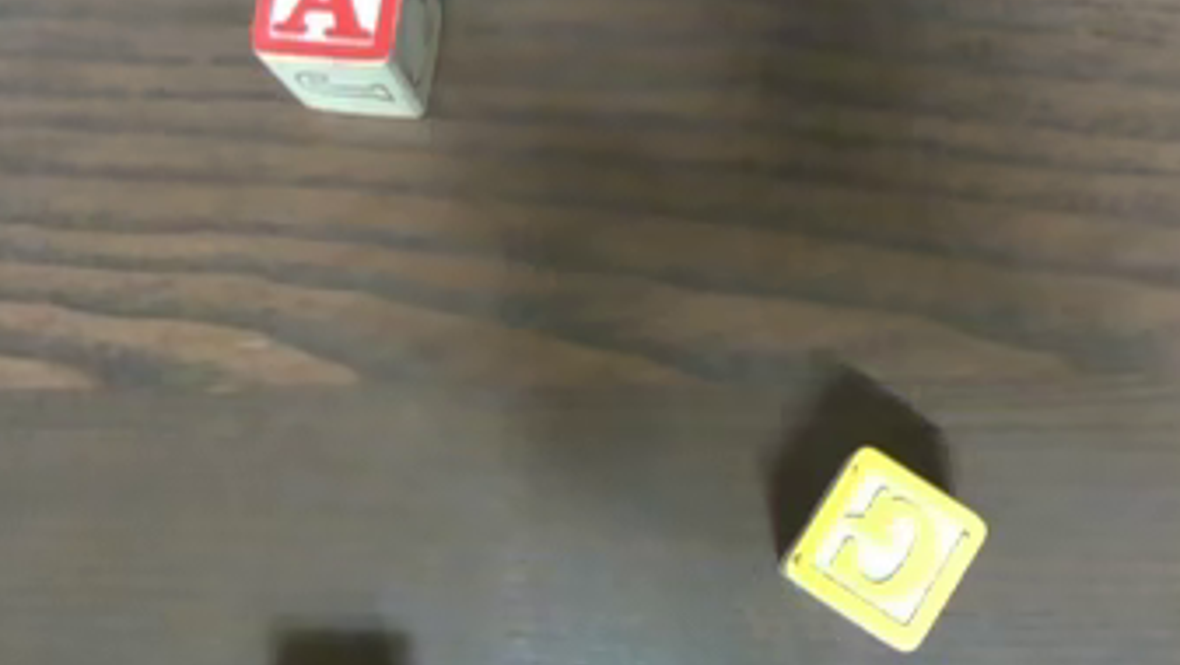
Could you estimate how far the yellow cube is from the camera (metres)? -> 0.222 m
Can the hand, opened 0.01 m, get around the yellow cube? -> No
